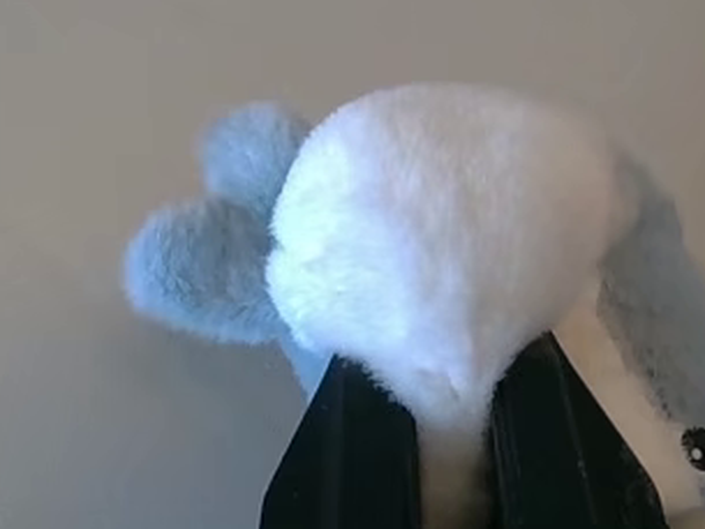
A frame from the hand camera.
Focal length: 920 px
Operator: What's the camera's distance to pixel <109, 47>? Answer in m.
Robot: Approximately 0.236 m.
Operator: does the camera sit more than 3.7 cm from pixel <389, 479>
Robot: Yes.
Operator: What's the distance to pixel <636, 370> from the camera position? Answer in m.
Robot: Approximately 0.116 m.
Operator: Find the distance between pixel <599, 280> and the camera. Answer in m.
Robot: Approximately 0.120 m.
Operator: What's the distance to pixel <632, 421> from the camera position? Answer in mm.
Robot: Approximately 112 mm.
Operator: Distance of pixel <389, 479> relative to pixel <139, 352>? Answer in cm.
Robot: Approximately 11.6 cm.
